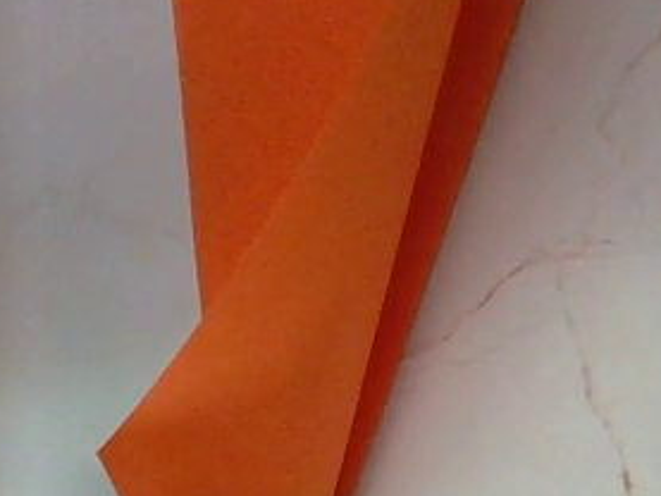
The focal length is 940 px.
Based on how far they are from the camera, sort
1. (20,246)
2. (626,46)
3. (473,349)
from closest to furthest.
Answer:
1. (626,46)
2. (473,349)
3. (20,246)

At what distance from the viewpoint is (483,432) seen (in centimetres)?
15.4

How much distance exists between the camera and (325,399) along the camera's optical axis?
155 millimetres

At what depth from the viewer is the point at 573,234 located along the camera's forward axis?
137 millimetres

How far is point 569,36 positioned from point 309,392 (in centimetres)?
6.6

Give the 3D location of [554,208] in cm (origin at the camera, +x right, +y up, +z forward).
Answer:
(3.2, 0.5, 13.9)

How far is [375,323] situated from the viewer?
150 mm

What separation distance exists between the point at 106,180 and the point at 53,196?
0.024 metres

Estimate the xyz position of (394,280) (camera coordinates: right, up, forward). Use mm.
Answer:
(11, -6, 158)

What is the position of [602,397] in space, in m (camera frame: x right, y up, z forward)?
(0.040, -0.022, 0.138)

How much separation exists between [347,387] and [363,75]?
50 millimetres

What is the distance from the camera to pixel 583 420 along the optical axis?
14.1 centimetres

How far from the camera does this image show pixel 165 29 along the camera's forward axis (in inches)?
7.48

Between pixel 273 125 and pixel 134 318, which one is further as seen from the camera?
pixel 134 318

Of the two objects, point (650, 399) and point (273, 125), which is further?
point (273, 125)

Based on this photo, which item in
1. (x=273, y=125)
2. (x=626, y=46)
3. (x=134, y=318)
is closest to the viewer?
(x=626, y=46)

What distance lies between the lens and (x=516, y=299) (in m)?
0.145

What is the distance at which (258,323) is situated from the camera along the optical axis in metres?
0.149

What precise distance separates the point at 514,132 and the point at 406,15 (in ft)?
0.075

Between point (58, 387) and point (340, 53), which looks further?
point (58, 387)

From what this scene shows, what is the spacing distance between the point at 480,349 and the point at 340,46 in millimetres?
55

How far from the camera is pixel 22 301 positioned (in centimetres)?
25.1
